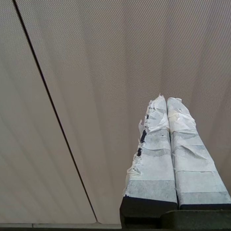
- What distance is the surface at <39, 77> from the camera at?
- approx. 63.8 cm
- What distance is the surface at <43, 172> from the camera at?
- approx. 96.1 cm
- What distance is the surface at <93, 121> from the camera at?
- approx. 73.3 cm
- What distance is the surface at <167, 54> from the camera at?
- approx. 54.4 cm
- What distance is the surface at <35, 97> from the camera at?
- approx. 68.9 cm
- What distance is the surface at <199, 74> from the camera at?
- approx. 57.0 cm
